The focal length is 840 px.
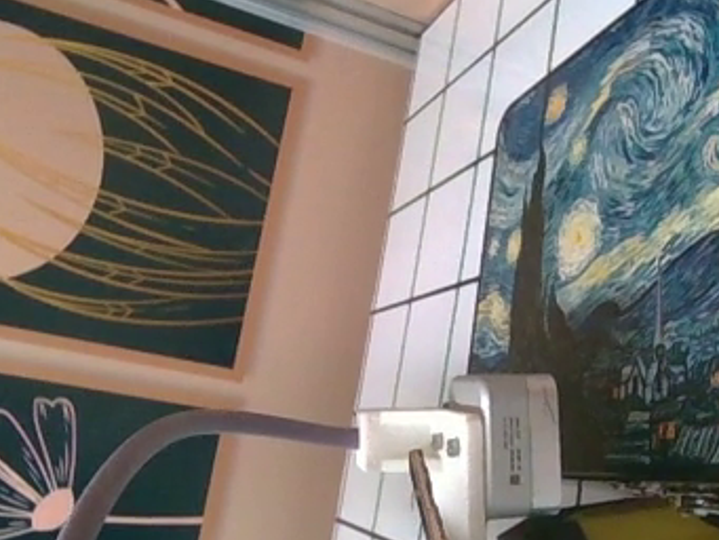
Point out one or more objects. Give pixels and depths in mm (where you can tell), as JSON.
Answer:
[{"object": "key", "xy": [435, 528]}, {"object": "thin metal glint", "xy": [713, 509], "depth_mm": 260}]

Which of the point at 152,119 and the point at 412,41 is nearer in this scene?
the point at 152,119

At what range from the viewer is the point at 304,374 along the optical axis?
0.867 m

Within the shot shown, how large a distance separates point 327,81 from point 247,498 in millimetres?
448

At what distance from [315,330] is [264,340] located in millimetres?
53

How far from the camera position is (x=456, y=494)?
0.234m

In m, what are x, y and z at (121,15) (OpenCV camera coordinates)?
(-0.235, -0.253, 0.874)

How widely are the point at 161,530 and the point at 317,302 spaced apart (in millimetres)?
269

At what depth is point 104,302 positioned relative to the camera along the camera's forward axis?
0.827m

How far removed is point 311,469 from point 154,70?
0.432 m

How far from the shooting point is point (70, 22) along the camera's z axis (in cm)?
85.9

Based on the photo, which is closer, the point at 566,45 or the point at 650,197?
the point at 650,197

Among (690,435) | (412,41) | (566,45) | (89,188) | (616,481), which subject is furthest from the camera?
(412,41)

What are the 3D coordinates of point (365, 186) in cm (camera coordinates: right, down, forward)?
(0.9, -9.0, 91.6)

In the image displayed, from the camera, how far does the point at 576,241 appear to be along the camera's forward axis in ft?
1.018

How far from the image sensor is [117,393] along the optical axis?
32.14 inches

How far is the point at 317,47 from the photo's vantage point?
0.929 m

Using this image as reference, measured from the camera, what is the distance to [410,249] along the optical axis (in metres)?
0.761
